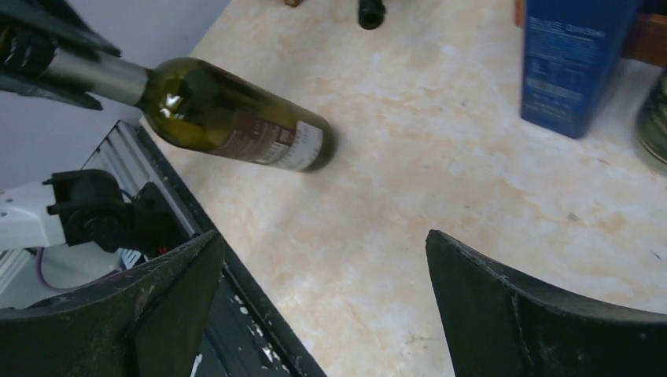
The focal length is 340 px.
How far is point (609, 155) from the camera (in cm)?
29.1
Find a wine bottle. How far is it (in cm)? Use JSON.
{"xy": [216, 115], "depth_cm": 26.3}
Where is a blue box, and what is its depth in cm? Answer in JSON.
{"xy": [575, 29], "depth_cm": 20.1}
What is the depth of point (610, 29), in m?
0.188
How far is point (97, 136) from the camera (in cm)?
66.9
